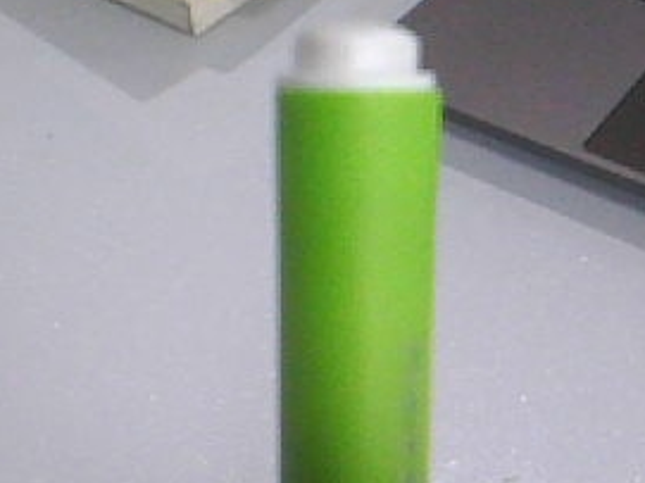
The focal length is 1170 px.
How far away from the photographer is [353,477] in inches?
3.99

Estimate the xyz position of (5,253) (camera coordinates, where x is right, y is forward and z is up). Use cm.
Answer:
(-9.3, 34.5, -0.4)

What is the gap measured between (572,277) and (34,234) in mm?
159

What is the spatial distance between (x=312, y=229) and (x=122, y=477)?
8.04 inches

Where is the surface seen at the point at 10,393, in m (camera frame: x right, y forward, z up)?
(-0.082, 0.306, -0.040)

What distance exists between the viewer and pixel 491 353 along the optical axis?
31.6cm

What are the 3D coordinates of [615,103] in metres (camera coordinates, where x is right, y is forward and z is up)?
(0.095, 0.383, 0.044)

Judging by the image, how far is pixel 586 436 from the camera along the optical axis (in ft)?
0.970

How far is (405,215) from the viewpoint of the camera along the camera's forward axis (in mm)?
97

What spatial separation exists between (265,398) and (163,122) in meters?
0.123

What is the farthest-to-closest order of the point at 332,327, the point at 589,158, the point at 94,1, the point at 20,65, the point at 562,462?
the point at 94,1, the point at 20,65, the point at 589,158, the point at 562,462, the point at 332,327

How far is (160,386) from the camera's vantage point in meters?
0.308

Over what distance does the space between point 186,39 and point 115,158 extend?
0.227ft

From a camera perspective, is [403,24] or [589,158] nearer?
[589,158]

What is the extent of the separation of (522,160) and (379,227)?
0.285 meters

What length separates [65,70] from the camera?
0.412 m

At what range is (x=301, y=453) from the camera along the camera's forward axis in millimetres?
103

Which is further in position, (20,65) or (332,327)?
(20,65)

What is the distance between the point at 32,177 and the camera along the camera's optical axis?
37.1 cm

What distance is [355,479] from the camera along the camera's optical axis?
0.101m

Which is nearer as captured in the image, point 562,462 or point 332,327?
point 332,327

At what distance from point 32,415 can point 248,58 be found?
16.7 centimetres

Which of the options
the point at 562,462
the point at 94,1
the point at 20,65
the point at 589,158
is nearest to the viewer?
the point at 562,462
